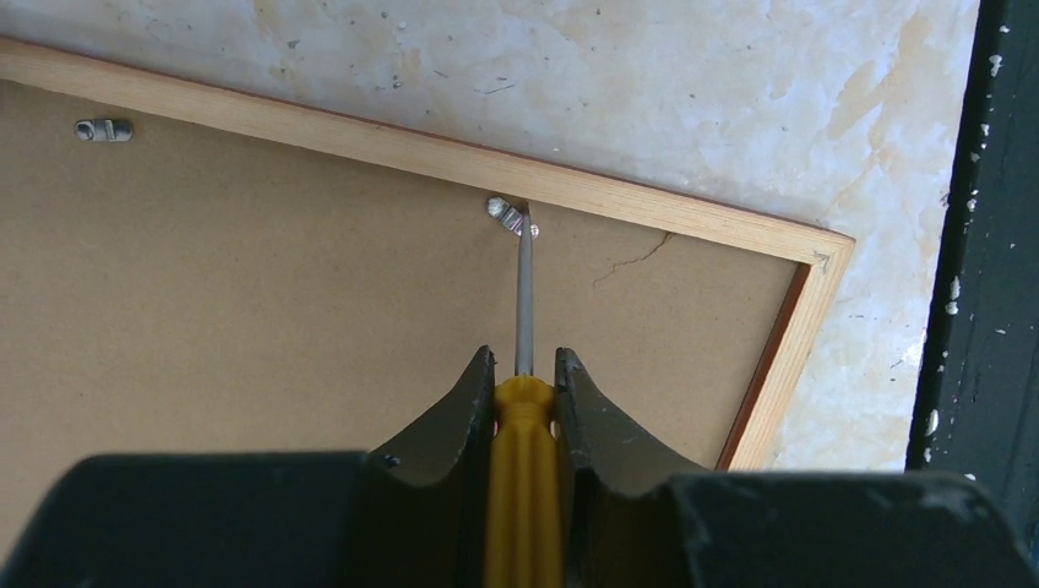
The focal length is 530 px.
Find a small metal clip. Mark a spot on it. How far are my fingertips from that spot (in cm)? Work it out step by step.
Where the fingertips would meet: at (528, 362), depth ~ 14.9 cm
Small metal clip: at (96, 129), depth ~ 20.0 cm
Ahead = object depth - fingertip depth = 20.0 - 14.9 = 5.1 cm
Right of the fingertips ~ -16.6 cm
Down from the fingertips ~ -8.2 cm
Total distance = sqrt(ahead**2 + right**2 + down**2) = sqrt(5.1**2 + (-16.6)**2 + (-8.2)**2) = 19.2 cm
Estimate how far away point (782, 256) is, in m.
0.21
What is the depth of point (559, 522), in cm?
9.0
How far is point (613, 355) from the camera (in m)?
0.23
